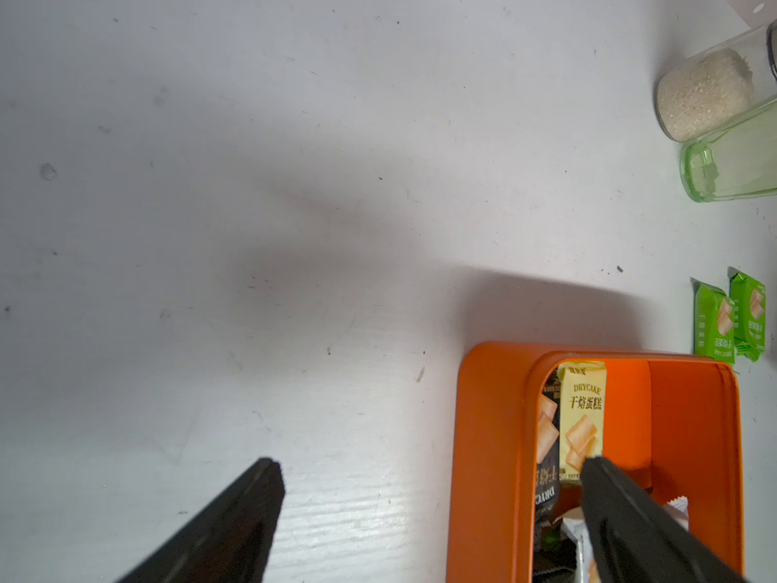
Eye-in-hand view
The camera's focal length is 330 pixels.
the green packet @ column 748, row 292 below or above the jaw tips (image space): above
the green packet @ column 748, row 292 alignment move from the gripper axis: right: 320 mm and down: 68 mm
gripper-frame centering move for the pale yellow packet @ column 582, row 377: right: 95 mm and down: 56 mm
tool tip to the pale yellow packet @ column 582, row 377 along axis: 99 mm
